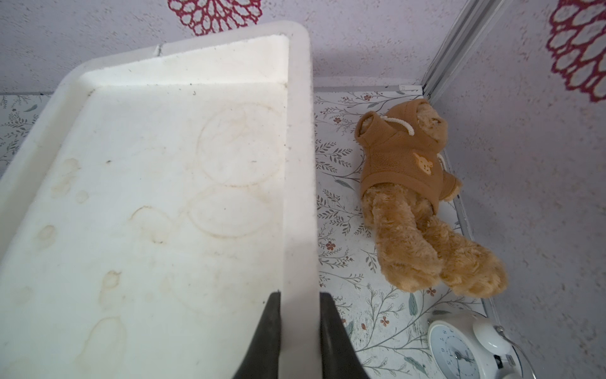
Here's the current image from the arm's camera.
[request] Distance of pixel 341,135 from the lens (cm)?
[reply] Around 44.3 centimeters.
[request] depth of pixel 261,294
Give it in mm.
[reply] Around 108 millimeters.
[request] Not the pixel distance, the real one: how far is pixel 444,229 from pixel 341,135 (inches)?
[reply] Around 9.7 inches.
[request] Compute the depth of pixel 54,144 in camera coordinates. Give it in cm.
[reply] Around 15.3 centimeters.
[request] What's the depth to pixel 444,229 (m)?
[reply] Around 0.284 meters.
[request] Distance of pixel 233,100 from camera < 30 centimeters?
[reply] Yes.
